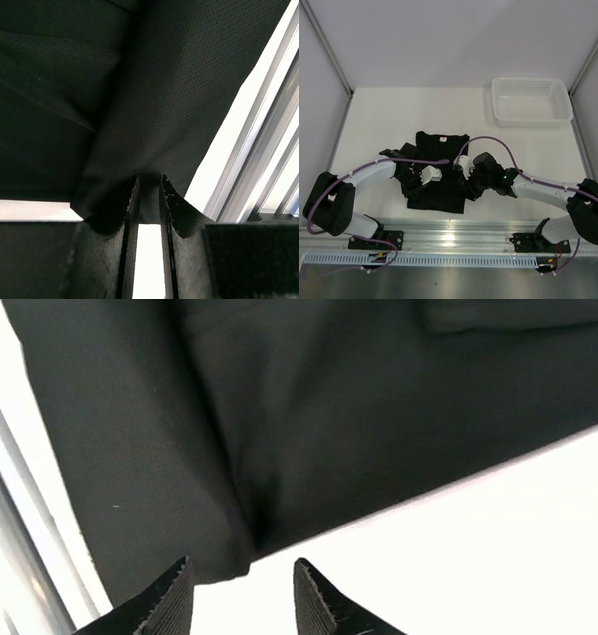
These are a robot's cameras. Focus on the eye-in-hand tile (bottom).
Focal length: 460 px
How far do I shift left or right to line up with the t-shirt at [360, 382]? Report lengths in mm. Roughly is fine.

right 48

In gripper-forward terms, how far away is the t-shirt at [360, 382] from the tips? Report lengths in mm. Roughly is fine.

73

